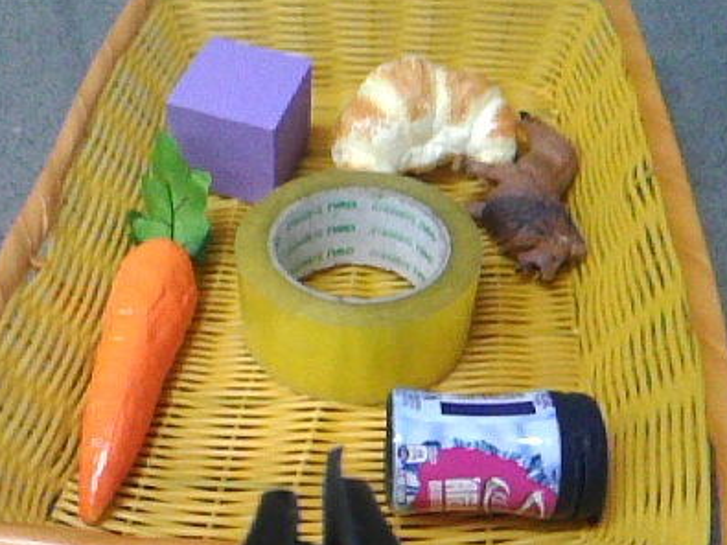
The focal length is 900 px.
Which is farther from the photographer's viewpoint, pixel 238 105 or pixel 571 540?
pixel 238 105

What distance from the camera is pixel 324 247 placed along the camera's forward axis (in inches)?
17.81

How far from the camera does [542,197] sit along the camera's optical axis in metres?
0.45

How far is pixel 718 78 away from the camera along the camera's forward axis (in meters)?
0.61

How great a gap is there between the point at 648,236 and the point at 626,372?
0.07 meters

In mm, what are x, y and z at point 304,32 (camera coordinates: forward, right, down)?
(556, -36, -146)

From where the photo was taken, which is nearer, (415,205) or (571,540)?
(571,540)

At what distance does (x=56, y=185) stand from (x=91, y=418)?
12.9cm

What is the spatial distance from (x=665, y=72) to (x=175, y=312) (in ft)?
1.25

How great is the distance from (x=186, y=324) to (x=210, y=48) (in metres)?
0.16

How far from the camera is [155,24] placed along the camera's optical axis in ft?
1.74

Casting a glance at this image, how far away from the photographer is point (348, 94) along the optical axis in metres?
0.57

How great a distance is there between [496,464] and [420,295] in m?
0.08

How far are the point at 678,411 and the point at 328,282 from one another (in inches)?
7.21

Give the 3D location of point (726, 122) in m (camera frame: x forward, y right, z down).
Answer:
(0.572, 0.218, -0.090)

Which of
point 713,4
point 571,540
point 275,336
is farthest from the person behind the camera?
point 713,4

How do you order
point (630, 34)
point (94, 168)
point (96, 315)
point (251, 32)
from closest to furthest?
point (96, 315)
point (94, 168)
point (630, 34)
point (251, 32)

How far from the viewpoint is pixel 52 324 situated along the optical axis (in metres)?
0.39

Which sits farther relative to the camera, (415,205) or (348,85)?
(348,85)

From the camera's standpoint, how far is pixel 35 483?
1.151 ft

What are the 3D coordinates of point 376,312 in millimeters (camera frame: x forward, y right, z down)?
(372, 5, 16)

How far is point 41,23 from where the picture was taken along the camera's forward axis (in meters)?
0.68

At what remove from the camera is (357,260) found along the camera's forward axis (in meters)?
0.46
